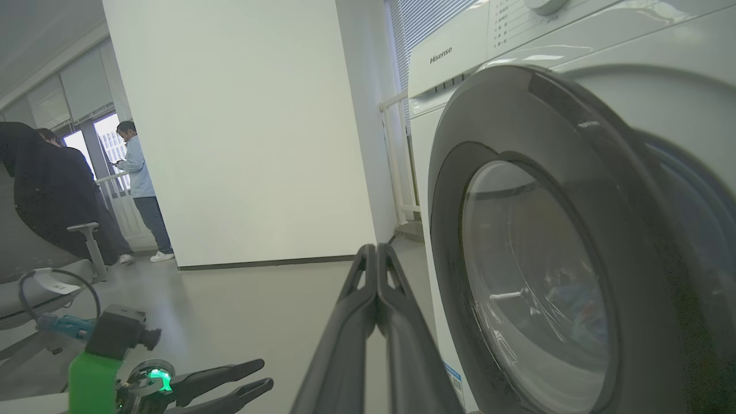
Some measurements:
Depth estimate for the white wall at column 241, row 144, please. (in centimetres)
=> 180.9 centimetres
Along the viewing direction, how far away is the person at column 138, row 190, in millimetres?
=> 2281 millimetres
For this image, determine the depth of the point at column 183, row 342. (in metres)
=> 1.135 metres
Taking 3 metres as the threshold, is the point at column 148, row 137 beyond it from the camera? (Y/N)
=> N
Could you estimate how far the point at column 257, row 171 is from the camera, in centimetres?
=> 182.0 centimetres
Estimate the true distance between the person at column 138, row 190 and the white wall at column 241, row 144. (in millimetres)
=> 1216 millimetres
